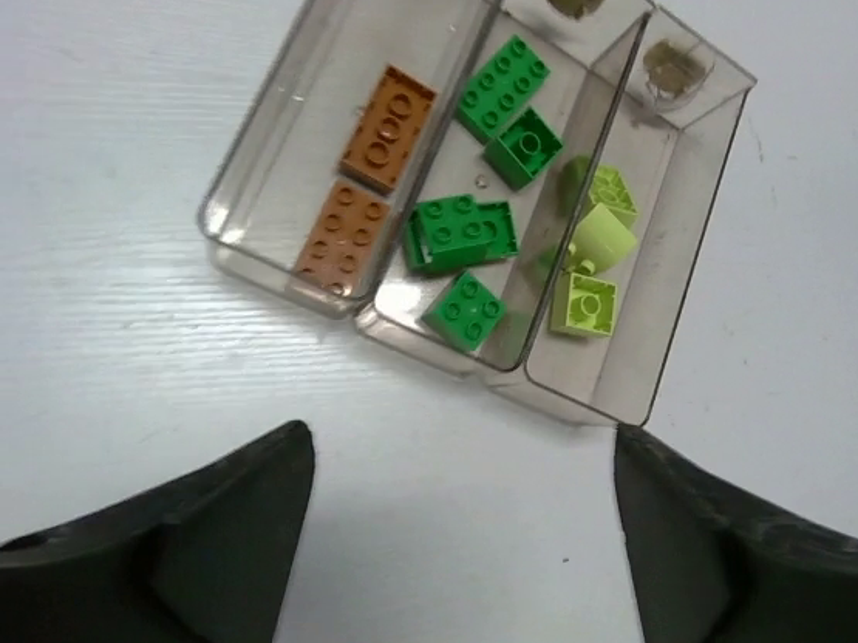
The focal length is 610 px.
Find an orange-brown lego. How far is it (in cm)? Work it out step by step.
Location: (396, 112)
Opposite edges: (362, 117), (415, 143)
Size in pixels = sqrt((415 - 362)^2 + (143 - 117)^2) = 59 px
True size ≈ 3.1 cm
Distance from the camera = focal length * true size / size in pixels = 610 * 3.1 / 59 = 32.1 cm
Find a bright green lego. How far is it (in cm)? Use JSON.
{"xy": [514, 73], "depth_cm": 35.9}
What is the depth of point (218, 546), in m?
0.10
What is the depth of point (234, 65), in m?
0.32
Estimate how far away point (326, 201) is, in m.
0.32
